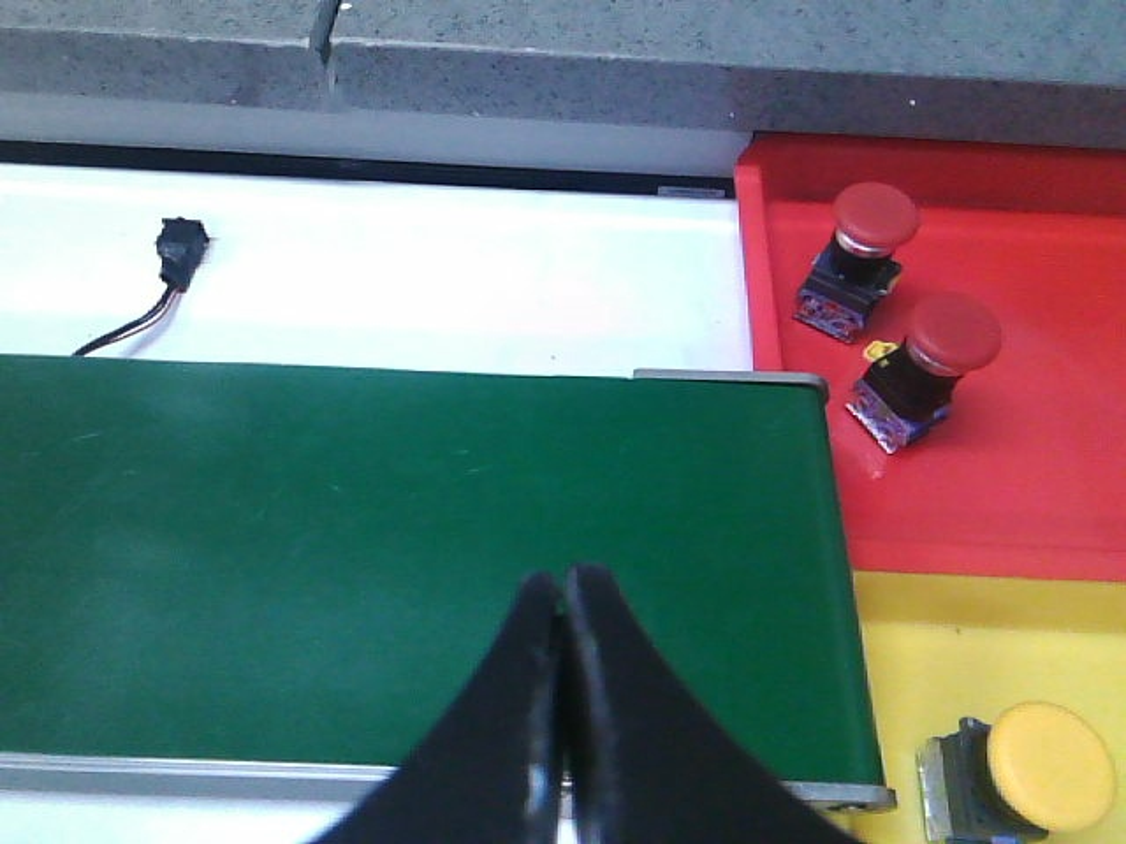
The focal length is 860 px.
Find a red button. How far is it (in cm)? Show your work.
Pixel: (877, 215)
Endpoints: (837, 196), (914, 234)
Size in the image = sqrt((914 - 837)**2 + (234 - 196)**2) = 86 px
Actual size ~ 3.7 cm
Depth = focal length * actual size / size in the image = 860 * 3.7 / 86 = 37.0 cm
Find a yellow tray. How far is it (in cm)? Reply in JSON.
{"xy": [956, 646], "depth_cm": 36.1}
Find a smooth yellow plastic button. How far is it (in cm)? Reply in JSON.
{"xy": [1049, 763], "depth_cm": 26.5}
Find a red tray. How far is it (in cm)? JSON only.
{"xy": [1010, 491], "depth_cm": 39.7}
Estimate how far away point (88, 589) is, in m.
0.294
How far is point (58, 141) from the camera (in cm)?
49.2
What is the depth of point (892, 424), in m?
0.394
